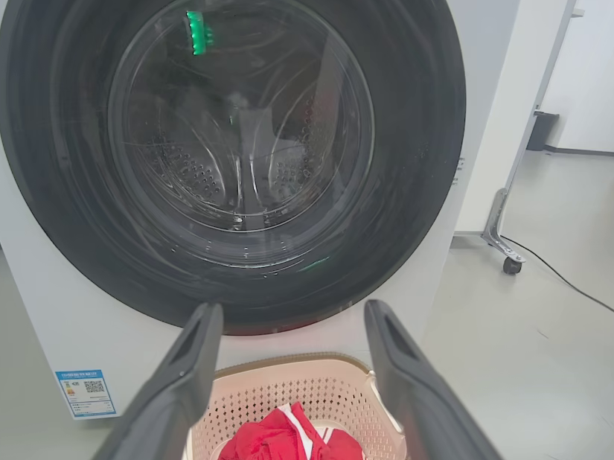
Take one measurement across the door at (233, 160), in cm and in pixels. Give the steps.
True size ≈ 44.7 cm
Opposite edges: (8, 160), (455, 160)
Size in the image = 455 - 8 = 447 px
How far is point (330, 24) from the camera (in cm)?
34.8
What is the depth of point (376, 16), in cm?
32.9
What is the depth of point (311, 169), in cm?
44.3
